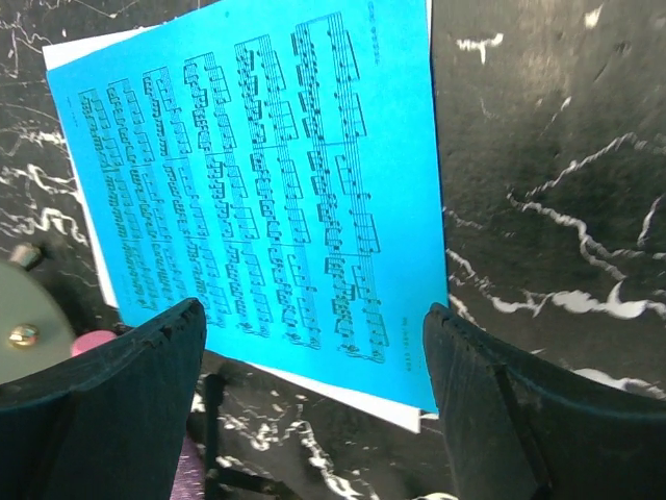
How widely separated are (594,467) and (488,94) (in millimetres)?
139

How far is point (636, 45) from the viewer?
13.8 cm

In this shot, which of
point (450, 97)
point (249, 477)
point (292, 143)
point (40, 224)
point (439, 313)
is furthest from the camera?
point (40, 224)

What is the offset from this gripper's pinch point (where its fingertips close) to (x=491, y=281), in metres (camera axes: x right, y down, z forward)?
(0.072, -0.006, 0.039)

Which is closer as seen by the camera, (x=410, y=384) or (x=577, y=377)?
(x=577, y=377)

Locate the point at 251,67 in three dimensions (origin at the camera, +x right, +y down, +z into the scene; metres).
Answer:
(-0.040, -0.090, 0.220)

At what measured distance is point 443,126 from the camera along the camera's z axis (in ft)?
0.584

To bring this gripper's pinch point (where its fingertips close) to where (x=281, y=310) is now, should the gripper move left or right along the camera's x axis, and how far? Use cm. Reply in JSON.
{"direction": "left", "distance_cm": 2.4}

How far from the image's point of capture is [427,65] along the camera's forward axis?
6.84 inches

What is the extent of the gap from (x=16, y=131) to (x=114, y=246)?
0.493 feet

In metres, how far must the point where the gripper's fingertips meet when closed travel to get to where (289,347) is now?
0.132

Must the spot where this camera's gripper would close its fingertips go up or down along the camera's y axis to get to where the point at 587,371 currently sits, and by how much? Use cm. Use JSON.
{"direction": "down", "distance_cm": 2.8}

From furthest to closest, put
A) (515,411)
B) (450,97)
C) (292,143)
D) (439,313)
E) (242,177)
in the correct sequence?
1. (242,177)
2. (292,143)
3. (450,97)
4. (439,313)
5. (515,411)

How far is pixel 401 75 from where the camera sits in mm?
180

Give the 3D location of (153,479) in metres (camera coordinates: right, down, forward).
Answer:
(-0.042, 0.053, 0.101)

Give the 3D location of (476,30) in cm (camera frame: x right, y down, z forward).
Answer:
(5.1, -7.7, 16.0)

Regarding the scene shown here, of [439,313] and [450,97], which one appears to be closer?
[439,313]

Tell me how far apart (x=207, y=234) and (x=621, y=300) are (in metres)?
0.220

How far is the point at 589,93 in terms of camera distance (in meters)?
0.148

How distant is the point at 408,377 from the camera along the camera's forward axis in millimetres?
229

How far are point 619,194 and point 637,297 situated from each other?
38 mm

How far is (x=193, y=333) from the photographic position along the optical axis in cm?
13.4

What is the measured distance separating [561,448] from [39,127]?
0.425m

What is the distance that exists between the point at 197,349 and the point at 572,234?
137 millimetres

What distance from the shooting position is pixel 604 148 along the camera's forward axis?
15.1cm

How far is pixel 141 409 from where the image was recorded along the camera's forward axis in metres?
0.095
